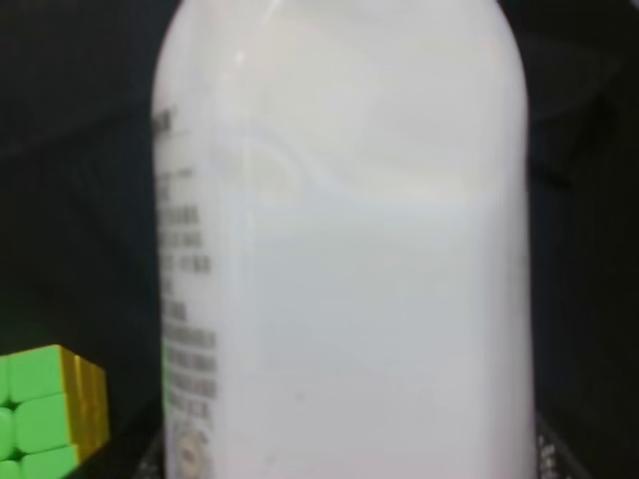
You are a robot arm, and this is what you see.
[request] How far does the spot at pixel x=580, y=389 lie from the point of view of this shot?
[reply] The spot at pixel x=580, y=389 appears at a camera distance of 30.0 centimetres.
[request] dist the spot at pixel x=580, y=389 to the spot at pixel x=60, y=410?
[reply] Going straight from the spot at pixel x=580, y=389 to the spot at pixel x=60, y=410 covers 23.5 centimetres.
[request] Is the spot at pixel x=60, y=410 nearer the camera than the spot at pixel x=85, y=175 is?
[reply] yes
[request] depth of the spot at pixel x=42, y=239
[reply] In camera coordinates, the spot at pixel x=42, y=239 has a depth of 30.0 centimetres.
